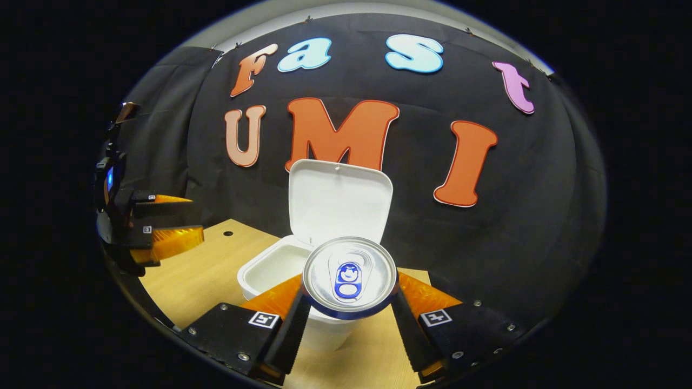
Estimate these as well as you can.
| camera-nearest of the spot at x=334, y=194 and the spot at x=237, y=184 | The spot at x=334, y=194. |
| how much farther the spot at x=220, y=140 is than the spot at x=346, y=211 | 343 mm. |
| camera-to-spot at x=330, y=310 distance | 89 mm. |
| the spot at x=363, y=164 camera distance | 504 mm. |
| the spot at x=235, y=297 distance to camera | 373 mm. |
